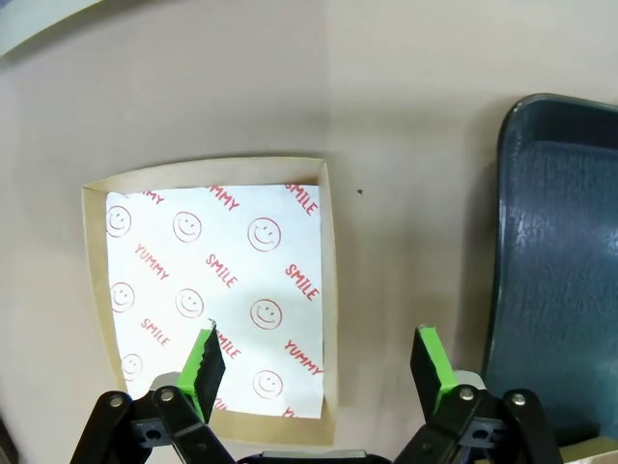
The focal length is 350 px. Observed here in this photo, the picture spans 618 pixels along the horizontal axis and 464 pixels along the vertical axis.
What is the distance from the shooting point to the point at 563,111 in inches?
5.05

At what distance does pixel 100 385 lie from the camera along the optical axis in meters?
0.218

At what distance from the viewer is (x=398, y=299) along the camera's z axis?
0.176m

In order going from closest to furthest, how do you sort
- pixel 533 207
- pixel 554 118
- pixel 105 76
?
pixel 554 118 → pixel 533 207 → pixel 105 76

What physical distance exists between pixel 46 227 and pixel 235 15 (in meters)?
0.192

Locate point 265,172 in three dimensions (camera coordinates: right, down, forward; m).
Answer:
(-0.022, -0.033, 0.168)

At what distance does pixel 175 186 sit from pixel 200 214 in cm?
2.1

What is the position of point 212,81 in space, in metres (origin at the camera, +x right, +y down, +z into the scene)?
(-0.052, -0.085, 0.171)

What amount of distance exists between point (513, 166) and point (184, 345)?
208 millimetres

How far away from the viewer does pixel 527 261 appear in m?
0.158

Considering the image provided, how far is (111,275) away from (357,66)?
0.176 metres

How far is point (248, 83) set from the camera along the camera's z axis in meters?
0.168

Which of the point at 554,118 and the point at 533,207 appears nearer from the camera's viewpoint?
the point at 554,118

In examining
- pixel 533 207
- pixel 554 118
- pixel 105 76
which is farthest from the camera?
pixel 105 76

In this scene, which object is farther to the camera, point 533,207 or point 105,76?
point 105,76

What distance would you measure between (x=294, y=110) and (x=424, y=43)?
0.077 metres

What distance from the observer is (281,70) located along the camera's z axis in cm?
16.5

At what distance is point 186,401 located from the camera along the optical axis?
0.085 m

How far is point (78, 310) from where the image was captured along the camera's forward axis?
8.22 inches

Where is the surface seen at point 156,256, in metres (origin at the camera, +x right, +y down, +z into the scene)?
(-0.089, 0.010, 0.190)

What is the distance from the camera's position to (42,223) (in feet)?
0.664

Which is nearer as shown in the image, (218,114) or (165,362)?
(218,114)

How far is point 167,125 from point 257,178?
0.063 metres
